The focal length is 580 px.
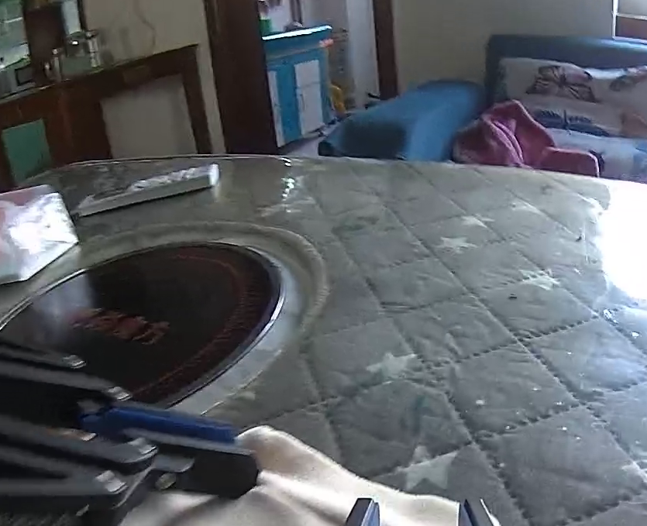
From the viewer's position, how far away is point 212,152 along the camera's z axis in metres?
2.497

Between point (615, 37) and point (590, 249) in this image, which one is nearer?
point (590, 249)

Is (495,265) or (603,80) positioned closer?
(495,265)

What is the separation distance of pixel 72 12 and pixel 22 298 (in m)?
2.876

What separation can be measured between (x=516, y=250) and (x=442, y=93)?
4.308 feet

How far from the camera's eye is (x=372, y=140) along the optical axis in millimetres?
1297

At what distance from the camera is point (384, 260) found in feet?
1.284

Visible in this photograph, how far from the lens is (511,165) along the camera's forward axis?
1.317m

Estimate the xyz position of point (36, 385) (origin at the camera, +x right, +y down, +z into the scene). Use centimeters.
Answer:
(-10.7, 3.9, 19.0)

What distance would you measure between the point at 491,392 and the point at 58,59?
2.551 m

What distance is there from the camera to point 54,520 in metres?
0.127

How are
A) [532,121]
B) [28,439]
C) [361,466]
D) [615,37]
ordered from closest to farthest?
1. [28,439]
2. [361,466]
3. [532,121]
4. [615,37]

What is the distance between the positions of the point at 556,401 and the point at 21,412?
0.742ft

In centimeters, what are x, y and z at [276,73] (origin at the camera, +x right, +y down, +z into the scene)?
(-26.6, -98.3, 286.7)

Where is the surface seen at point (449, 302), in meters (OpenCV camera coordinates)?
(0.073, 0.023, 0.332)

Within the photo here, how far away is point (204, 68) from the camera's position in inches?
91.88

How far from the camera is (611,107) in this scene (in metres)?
1.474

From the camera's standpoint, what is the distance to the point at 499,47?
5.597ft

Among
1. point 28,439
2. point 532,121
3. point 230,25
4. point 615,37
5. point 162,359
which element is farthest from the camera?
point 230,25

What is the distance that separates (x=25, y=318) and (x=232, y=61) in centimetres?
214.6

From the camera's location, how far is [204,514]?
192 mm

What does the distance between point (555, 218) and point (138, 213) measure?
403mm

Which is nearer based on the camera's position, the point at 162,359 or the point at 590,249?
the point at 162,359
